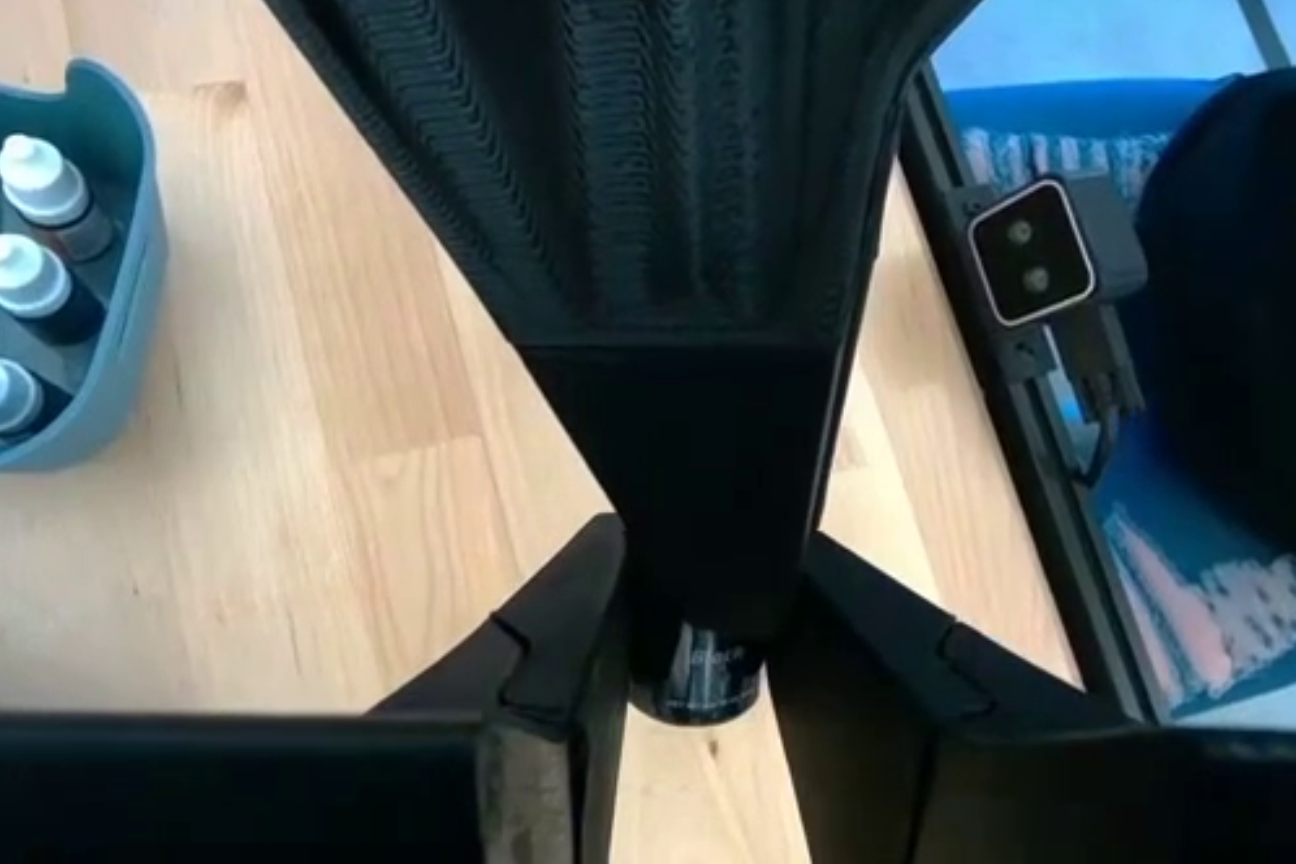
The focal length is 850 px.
Input: Can you estimate how wide the small white-capped bottle at (48, 191) actually is? Round it.
Output: 2 centimetres.
